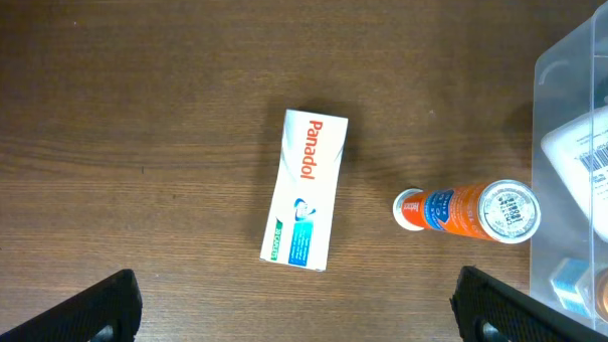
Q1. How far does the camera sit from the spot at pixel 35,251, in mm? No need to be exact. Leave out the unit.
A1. 286

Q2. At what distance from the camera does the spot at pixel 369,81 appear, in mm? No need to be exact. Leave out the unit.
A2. 294

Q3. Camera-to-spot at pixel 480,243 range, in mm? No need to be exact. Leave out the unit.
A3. 272

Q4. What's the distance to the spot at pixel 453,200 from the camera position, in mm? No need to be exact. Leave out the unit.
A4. 170

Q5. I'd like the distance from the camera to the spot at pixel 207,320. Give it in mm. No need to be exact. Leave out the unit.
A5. 273

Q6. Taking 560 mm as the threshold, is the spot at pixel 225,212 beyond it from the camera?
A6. No.

